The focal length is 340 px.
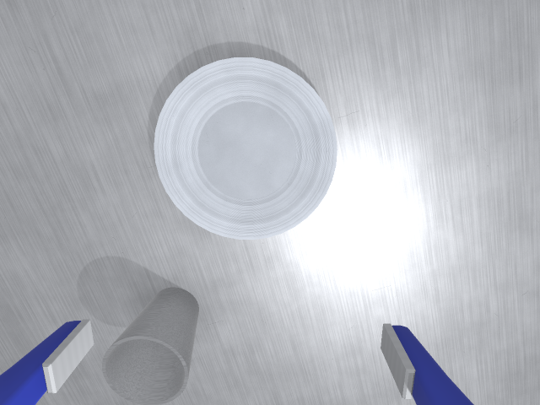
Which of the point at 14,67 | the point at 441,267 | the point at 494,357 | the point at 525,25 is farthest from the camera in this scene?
the point at 494,357

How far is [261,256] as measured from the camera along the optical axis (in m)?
0.355

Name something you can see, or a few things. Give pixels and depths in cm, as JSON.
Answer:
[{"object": "plate", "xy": [245, 148], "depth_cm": 31.7}, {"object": "cup", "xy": [151, 360], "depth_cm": 33.8}]

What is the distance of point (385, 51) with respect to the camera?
0.959 feet

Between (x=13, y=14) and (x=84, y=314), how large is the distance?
29.7cm

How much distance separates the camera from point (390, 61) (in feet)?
0.966

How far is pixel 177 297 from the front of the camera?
0.350 meters

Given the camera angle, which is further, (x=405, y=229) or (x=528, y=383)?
(x=528, y=383)

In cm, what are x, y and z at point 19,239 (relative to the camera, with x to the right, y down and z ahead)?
(-25.8, 3.8, 35.6)

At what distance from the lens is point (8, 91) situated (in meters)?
0.310

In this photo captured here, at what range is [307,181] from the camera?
0.317 meters

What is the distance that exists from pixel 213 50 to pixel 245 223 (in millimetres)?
156

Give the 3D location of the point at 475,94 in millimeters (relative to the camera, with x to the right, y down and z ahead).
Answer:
(179, -95, 301)

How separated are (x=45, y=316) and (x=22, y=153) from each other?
185mm

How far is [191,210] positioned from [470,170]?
0.864 ft

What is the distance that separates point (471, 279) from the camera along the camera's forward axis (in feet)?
1.172

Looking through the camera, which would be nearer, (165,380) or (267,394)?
(165,380)

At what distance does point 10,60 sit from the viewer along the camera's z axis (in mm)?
302
